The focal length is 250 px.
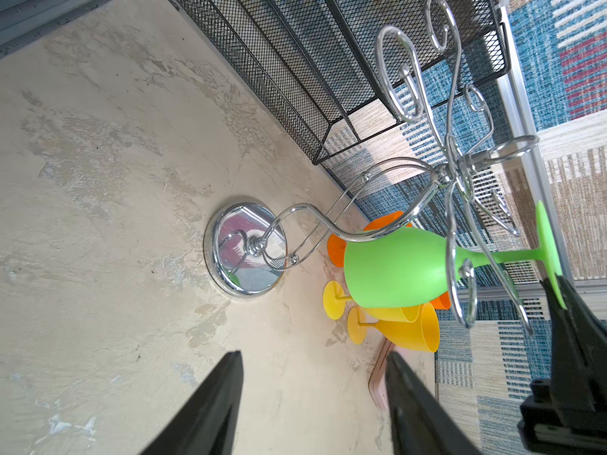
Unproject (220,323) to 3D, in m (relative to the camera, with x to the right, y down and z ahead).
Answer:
(-0.116, 0.127, 0.368)

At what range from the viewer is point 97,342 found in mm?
277

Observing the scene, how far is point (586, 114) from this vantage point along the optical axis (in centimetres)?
40.2

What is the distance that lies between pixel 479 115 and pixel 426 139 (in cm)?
9.9

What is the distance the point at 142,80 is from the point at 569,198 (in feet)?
2.72

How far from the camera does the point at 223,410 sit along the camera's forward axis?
0.08 metres

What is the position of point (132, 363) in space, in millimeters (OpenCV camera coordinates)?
(-187, 140, 293)

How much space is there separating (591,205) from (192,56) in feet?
2.76

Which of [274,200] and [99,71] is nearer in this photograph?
[99,71]

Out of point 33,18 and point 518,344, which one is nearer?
point 33,18

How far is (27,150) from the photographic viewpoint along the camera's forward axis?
270 mm

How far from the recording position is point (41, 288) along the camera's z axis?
25.7 cm

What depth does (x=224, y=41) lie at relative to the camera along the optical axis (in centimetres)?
44.9

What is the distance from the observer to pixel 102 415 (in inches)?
10.58

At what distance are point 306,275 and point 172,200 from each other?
0.27m

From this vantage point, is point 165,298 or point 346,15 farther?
point 346,15

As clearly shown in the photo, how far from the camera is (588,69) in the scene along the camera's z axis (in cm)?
36.0

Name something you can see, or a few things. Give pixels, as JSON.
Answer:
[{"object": "wine glass rack", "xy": [246, 248]}]
